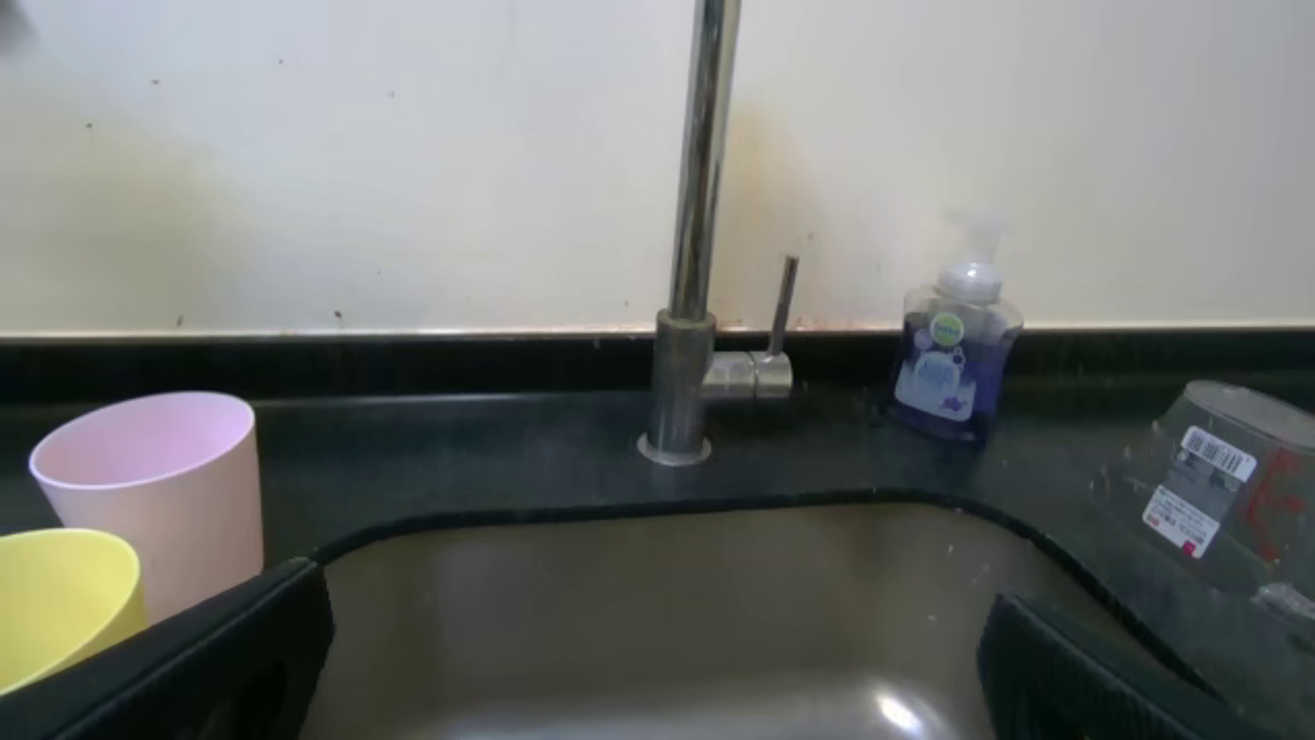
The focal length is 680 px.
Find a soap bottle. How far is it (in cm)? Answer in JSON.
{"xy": [960, 325], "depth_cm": 47.2}
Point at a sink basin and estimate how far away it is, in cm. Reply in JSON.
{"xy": [777, 623], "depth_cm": 42.8}
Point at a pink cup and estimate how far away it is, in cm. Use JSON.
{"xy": [171, 482], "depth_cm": 25.5}
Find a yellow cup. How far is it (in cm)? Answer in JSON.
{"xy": [70, 568], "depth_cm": 22.1}
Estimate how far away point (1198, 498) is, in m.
0.37
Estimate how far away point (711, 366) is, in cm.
42.6
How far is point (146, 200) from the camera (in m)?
0.42
